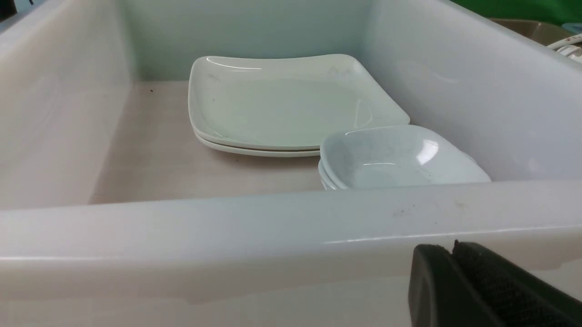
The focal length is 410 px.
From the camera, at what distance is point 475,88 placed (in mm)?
346

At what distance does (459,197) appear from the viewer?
0.481 ft

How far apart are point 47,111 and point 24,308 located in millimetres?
238

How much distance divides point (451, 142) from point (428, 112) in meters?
0.052

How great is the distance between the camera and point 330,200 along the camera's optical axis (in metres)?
0.143

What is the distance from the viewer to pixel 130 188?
1.214ft

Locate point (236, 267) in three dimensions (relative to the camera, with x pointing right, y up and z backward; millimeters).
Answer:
(-16, -29, -119)

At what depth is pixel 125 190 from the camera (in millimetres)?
369

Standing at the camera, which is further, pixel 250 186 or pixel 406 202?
pixel 250 186

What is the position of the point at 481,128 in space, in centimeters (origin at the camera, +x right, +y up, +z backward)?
(15.4, 3.3, -33.7)

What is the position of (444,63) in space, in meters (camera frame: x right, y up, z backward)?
(0.145, 0.101, -0.395)

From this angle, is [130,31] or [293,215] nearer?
[293,215]

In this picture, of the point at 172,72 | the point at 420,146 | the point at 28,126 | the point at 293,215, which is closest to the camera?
the point at 293,215

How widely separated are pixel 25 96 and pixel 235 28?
32.2cm

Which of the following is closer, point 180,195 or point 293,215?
point 293,215

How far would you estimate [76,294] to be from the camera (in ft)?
0.392

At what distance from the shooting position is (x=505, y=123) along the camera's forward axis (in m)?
0.310

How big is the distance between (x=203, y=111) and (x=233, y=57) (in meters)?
0.143

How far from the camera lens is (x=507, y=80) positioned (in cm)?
31.0

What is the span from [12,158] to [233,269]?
0.220 meters

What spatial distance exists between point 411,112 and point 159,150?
27.5 cm

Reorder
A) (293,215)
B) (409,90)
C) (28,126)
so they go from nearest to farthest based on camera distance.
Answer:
(293,215) → (28,126) → (409,90)

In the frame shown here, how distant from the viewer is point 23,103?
28.2cm
